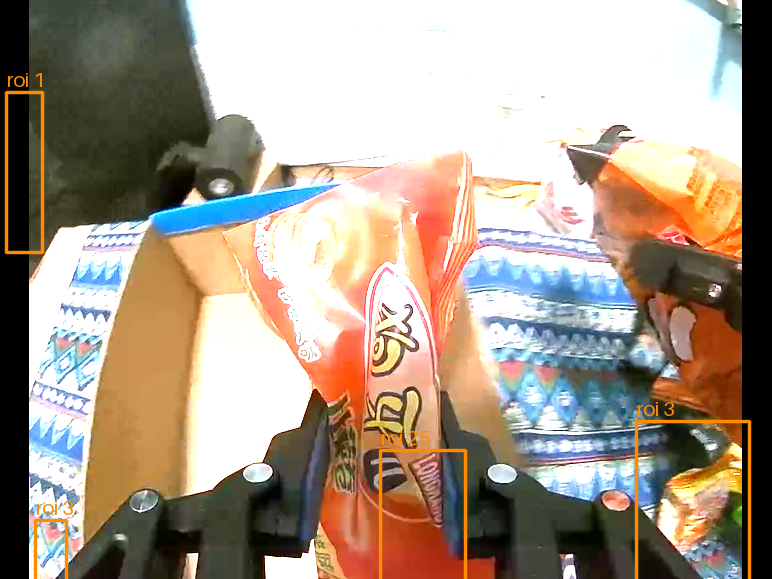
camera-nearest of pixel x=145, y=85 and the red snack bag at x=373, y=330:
The red snack bag at x=373, y=330.
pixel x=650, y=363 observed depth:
30.2 centimeters.
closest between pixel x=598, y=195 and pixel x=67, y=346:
Pixel x=598, y=195.
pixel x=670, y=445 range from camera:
27.4 centimeters.
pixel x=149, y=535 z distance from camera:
5.0 centimeters.
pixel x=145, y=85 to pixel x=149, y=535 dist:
79.2 centimeters.
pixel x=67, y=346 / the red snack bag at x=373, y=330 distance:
41.6 centimeters.
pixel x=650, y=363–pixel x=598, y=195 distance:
27.8 centimeters.
